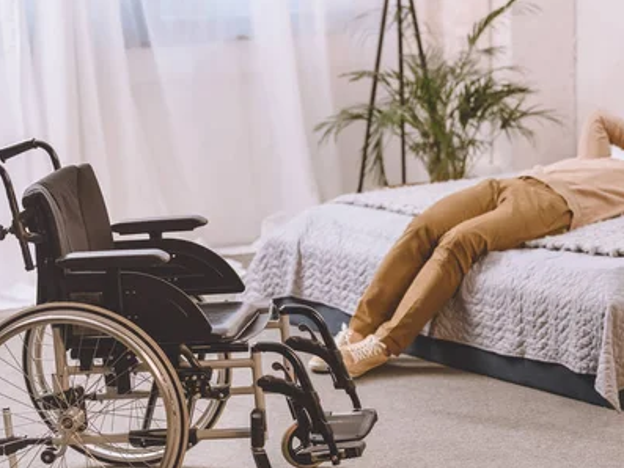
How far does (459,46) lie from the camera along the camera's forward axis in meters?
5.45

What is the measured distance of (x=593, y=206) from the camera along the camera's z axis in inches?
142

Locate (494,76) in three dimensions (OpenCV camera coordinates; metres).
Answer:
(0.77, -0.67, 5.39)

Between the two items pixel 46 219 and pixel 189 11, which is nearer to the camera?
pixel 46 219

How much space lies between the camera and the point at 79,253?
2500 millimetres

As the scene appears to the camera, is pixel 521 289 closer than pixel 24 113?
Yes

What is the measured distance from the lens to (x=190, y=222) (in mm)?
2942

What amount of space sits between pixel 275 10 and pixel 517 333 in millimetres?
2333

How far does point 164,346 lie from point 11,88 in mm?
2449

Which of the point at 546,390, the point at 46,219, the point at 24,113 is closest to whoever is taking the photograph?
the point at 46,219

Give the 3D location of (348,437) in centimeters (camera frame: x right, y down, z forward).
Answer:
(7, 42, 262)

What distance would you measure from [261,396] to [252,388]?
0.05 m

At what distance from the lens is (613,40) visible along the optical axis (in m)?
5.21

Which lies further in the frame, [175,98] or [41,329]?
[175,98]

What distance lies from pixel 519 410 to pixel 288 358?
2.75 feet

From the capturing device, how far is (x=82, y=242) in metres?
2.76

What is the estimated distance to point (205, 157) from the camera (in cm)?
524

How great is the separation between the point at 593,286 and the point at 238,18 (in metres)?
2.58

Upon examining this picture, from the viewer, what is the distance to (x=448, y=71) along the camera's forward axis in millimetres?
5058

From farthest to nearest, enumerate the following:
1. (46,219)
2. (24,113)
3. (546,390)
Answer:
(24,113) → (546,390) → (46,219)

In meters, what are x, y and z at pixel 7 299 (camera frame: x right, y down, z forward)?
(-1.12, 0.24, 4.72)

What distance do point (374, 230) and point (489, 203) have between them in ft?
1.26

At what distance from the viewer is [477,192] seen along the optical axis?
3618 mm
